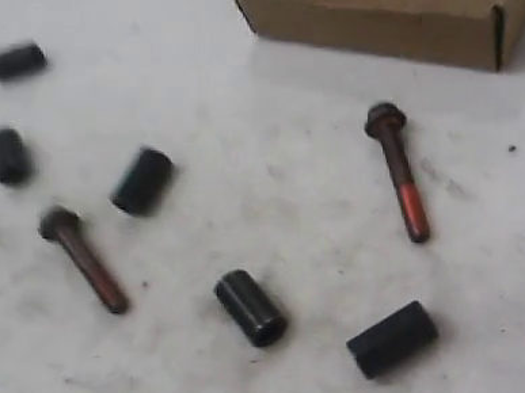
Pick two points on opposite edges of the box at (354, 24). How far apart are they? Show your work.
Actual size ≈ 15.0 cm
Opposite edges: (250, 24), (524, 24)
Size in pixels = 524 - 250 = 274 px
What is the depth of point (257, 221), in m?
0.325
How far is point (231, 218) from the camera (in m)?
0.330
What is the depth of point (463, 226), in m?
0.293
